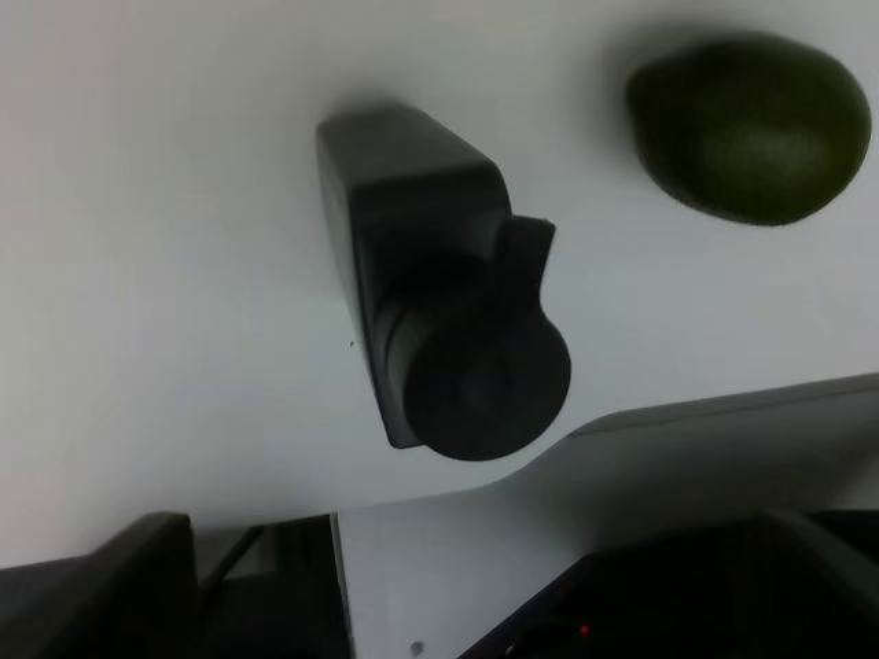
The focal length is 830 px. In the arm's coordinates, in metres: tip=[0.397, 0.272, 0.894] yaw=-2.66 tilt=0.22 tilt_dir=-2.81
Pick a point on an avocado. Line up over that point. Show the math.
Avocado: at (749, 131)
Where the gripper would land: (408, 380)
Offset right in the image ≈ 0.117 m
Offset up in the image ≈ 0.029 m
Image right, in the arm's axes = (cos(yaw), sin(yaw)) = (cos(-2.66), sin(-2.66)) = (-0.886, -0.463)
Image up, in the arm's axes = (-sin(yaw), cos(yaw)) = (0.463, -0.886)
Move = offset right × image right + offset up × image up = 0.117 × (-0.886, -0.463) + 0.029 × (0.463, -0.886) = (-0.090, -0.080) m
Target = tip + move = (0.397, 0.272) + (-0.090, -0.080) = (0.307, 0.192) m
Distance to move = √((-0.090)² + (-0.080)²) = 0.120 m
Already lined up (within 0.02 m)? 0.120 ≥ 0.02, so no
